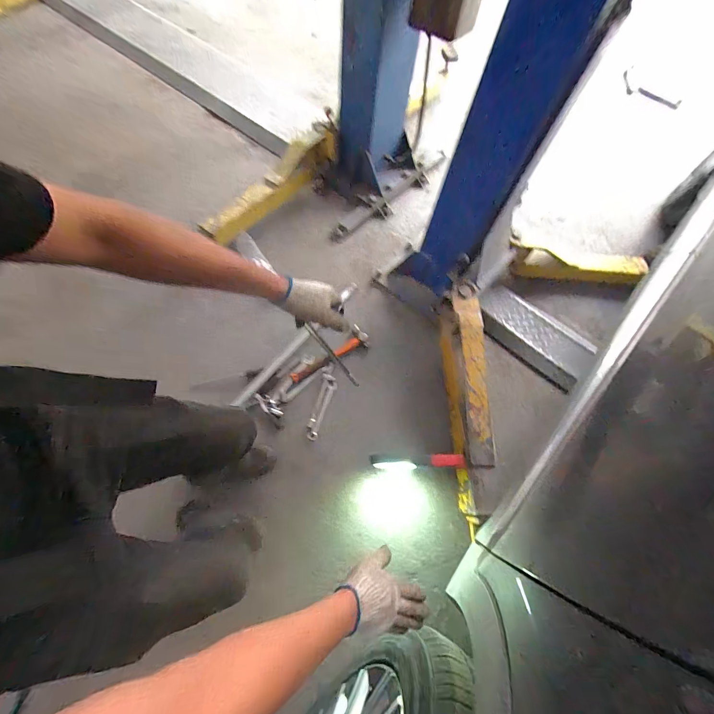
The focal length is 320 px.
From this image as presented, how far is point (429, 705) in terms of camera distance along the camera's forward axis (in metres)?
0.46

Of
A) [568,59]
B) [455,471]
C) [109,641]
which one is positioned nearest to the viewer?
[109,641]

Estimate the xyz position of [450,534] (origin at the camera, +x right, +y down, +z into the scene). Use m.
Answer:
(0.289, 0.547, 0.972)

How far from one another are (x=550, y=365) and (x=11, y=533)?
1.48 metres

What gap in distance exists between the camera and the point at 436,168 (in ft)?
5.85

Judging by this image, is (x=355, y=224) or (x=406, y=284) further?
(x=355, y=224)

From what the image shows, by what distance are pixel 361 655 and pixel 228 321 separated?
1.05 meters

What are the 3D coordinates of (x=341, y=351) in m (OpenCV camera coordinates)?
(-0.060, -0.019, 1.208)

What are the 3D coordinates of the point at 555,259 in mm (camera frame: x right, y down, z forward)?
(861, -421, 1366)

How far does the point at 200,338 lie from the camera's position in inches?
43.58

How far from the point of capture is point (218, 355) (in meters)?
1.12

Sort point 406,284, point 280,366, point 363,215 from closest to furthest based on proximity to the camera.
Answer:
point 280,366, point 406,284, point 363,215

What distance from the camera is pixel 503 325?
4.336ft

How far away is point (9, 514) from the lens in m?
0.40

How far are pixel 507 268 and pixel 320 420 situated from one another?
101.7 cm

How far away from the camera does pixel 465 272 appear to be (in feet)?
3.71

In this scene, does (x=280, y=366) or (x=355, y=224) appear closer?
(x=280, y=366)

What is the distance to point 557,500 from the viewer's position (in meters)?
0.67

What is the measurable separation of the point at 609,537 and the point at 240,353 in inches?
43.36

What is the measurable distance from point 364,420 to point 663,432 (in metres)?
0.76

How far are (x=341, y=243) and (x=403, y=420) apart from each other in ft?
2.87

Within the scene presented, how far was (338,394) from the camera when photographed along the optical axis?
44.99 inches

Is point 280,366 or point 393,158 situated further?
point 393,158
